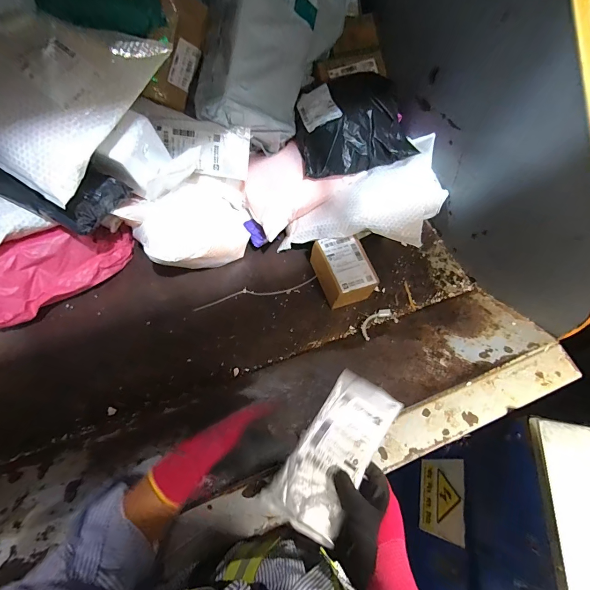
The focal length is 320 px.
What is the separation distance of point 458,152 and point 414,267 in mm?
254

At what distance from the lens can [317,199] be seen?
25.90 inches

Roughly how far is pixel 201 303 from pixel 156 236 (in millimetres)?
157

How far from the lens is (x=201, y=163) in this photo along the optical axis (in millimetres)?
626

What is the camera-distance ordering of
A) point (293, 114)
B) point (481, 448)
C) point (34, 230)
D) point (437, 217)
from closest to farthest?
point (34, 230) < point (481, 448) < point (293, 114) < point (437, 217)

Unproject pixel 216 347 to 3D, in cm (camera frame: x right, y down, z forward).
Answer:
(-15.5, 10.3, 63.0)

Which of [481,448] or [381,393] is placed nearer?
[381,393]

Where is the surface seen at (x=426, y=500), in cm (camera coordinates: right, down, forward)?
(30.7, 48.0, 74.5)

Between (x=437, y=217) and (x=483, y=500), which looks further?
(x=437, y=217)

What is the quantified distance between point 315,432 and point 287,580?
161 millimetres

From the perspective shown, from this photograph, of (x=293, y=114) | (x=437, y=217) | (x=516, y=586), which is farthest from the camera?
(x=437, y=217)

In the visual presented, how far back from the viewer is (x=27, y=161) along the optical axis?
0.430 m

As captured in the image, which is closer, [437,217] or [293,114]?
[293,114]

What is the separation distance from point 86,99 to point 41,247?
0.265m

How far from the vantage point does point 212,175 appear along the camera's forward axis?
0.639m

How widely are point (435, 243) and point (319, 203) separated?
32.3 centimetres

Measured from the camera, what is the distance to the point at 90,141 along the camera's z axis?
0.442 metres

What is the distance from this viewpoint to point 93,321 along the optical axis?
0.632 metres

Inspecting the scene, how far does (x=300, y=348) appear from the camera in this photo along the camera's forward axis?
2.112ft

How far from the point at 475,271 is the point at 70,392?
86.6 cm

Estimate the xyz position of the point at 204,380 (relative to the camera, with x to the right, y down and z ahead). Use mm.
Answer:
(-170, 162, 603)

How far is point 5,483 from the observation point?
1.594 ft

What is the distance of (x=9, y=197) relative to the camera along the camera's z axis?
1.668ft
